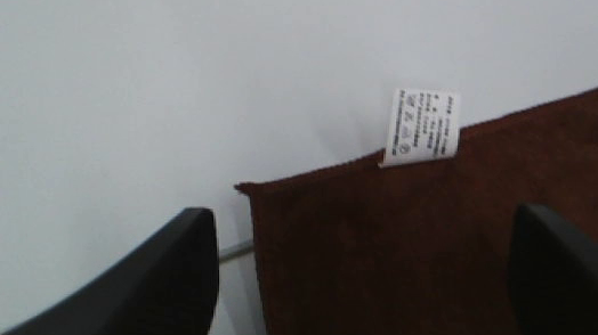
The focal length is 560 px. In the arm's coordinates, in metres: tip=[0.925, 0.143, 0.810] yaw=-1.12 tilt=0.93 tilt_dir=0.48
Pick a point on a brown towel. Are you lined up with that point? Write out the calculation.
Brown towel: at (381, 263)
Spot straight below the gripper: (366, 328)
Gap right in the picture: about 0.006 m
Gap up in the picture: about 0.022 m
Picture right, in the arm's axes = (cos(yaw), sin(yaw)) = (cos(-1.12), sin(-1.12)) = (0.436, -0.900)
Picture up, in the arm's axes = (-sin(yaw), cos(yaw)) = (0.900, 0.436)
Move = gap right * picture right + gap up * picture up = 0.006 * (0.436, -0.900) + 0.022 * (0.900, 0.436) = (0.022, 0.004) m
Goal = tip + move = (0.925, 0.143) + (0.022, 0.004) = (0.947, 0.147) m
Length of the move = sqrt(0.022^2 + 0.004^2) = 0.022 m
Lined up (within 0.02 m)? 0.022 >= 0.02, so no
